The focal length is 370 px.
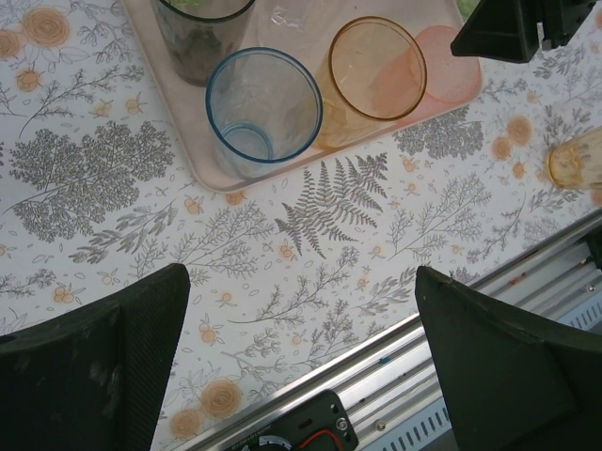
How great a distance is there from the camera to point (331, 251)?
1.358 ft

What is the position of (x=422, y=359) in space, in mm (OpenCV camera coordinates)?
(149, 159, 436)

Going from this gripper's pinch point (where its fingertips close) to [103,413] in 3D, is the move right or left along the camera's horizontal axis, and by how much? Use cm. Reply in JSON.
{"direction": "left", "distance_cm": 4.7}

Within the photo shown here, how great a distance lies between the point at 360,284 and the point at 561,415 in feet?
1.172

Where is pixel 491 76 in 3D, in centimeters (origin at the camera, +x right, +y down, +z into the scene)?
(25.7, -19.9, 48.4)

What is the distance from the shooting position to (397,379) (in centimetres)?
42.7

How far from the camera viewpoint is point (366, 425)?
16.28 inches

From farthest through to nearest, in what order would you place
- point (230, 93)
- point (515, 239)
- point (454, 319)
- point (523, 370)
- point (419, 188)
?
point (515, 239) > point (419, 188) > point (230, 93) > point (454, 319) > point (523, 370)

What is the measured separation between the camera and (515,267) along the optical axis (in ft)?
1.567

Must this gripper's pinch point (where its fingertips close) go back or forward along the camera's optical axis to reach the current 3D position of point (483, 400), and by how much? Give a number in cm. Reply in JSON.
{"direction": "back", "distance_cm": 5.6}

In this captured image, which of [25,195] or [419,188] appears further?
[419,188]

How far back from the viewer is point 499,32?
301 mm

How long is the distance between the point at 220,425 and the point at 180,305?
0.965 feet

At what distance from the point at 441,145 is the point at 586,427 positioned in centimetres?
43.8

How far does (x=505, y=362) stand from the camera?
8.3cm

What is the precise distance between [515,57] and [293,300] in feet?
0.998

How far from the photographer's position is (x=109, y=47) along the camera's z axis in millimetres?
367

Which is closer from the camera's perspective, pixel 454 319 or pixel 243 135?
pixel 454 319

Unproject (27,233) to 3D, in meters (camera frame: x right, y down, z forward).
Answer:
(-0.251, 0.007, 0.340)

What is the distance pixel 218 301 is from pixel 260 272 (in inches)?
2.03

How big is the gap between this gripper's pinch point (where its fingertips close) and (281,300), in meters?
0.256

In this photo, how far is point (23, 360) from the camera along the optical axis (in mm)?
61

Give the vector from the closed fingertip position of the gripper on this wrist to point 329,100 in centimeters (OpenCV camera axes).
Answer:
(2.4, -11.8, 13.9)

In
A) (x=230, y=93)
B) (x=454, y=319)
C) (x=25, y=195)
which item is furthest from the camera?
(x=25, y=195)

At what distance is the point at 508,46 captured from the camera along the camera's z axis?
0.304 m

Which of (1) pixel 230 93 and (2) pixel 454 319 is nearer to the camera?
(2) pixel 454 319

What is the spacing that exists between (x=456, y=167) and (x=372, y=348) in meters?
0.246
